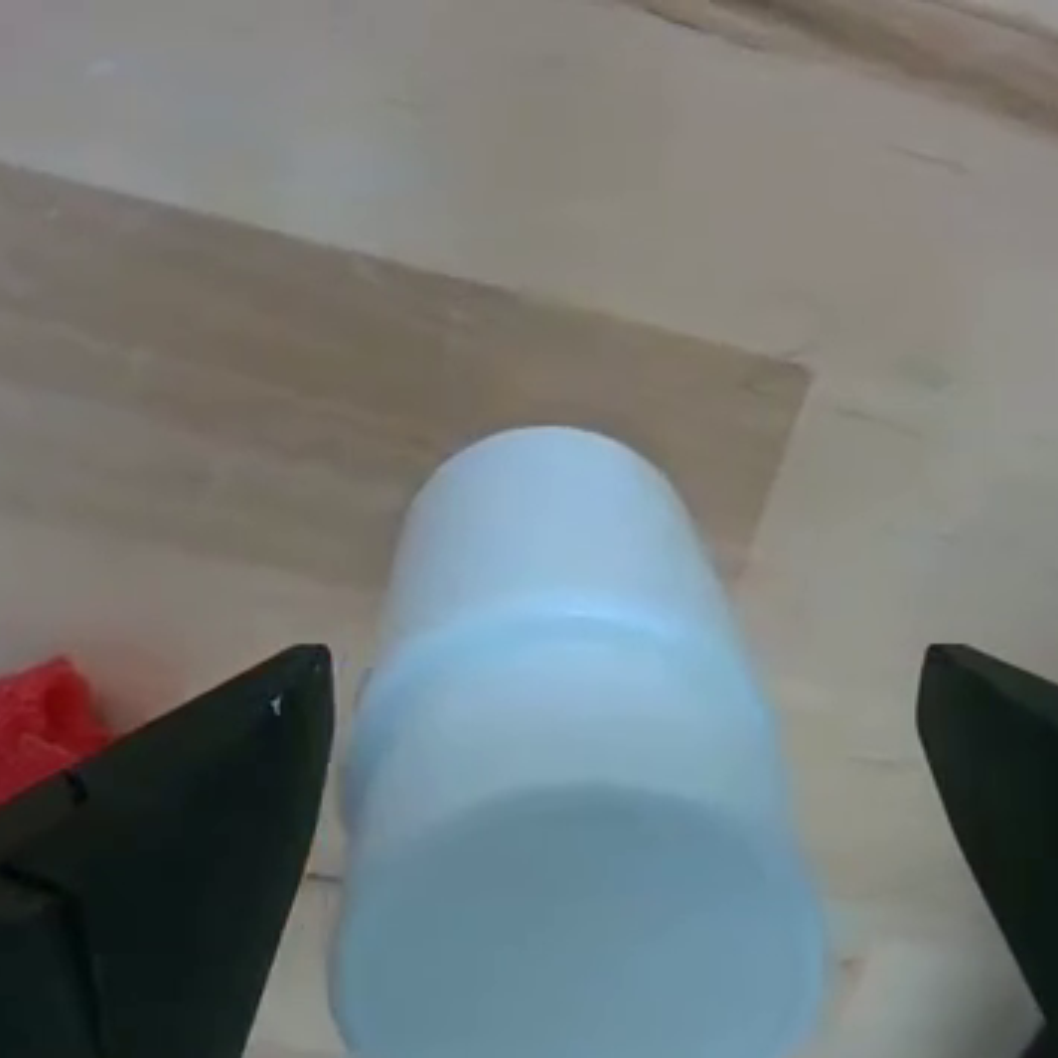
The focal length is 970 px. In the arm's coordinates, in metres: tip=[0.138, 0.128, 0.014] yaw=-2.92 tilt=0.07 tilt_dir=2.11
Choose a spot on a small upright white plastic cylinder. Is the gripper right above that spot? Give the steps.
Small upright white plastic cylinder: at (567, 749)
Where the gripper would land: (657, 704)
Error right in the image ~ -0.012 m
Error up in the image ~ 0.021 m (measured in the arm's xy plane; from this camera angle, the point appears below the landing spot)
Image right, in the arm's axes = (cos(yaw), sin(yaw)) = (cos(-2.92), sin(-2.92)) = (-0.976, -0.220)
Image up, in the arm's axes = (-sin(yaw), cos(yaw)) = (0.220, -0.976)
Move = error right * image right + error up * image up = -0.012 * (-0.976, -0.220) + 0.021 * (0.220, -0.976) = (0.016, -0.018) m
Goal = tip + move = (0.138, 0.128) + (0.016, -0.018) = (0.154, 0.110) m
Distance to move = sqrt(0.016**2 + (-0.018)**2) = 0.024 m
Lined up (within 0.02 m)? 0.024 >= 0.02, so no
